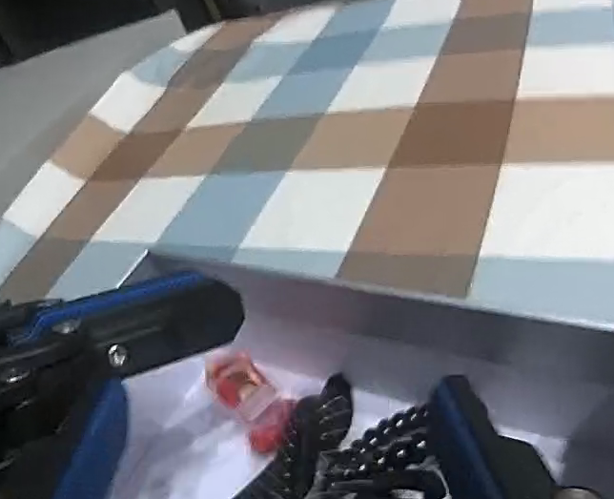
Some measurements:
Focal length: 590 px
**I'd like the distance from the camera to point x=183, y=364. No need to be exact.**
approx. 9 inches

**How far does the camera sit from the shallow white box near x=458, y=317? No need to be exact.**
approx. 6 inches

**How far off is the black beaded coil near x=386, y=444 from whoever took this picture? No need to be exact.**
approx. 7 inches

**How far back from the lens is point x=187, y=262? No need to be exact.**
approx. 8 inches

**depth from camera for point x=313, y=307
No need to be exact.**
approx. 7 inches

